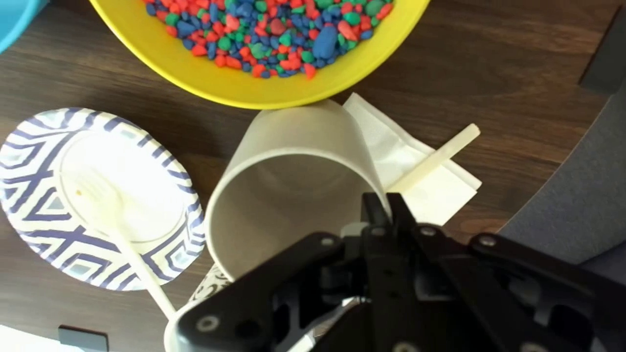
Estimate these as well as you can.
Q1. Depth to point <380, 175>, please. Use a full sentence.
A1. Along the camera's viewing axis, point <380, 175> is 27.3 cm out.

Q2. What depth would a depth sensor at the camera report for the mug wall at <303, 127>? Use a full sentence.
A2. The z-distance from the camera to the mug wall at <303, 127> is 16.6 cm.

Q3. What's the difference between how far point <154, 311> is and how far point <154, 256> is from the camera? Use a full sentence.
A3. How much farther point <154, 311> is than point <154, 256> from the camera: 6.6 cm.

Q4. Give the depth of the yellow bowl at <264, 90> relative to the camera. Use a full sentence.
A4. As far as I can tell, the yellow bowl at <264, 90> is 21.1 cm from the camera.

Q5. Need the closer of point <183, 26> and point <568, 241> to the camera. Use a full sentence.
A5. Of the two, point <183, 26> and point <568, 241>, the one nearest the camera is point <183, 26>.

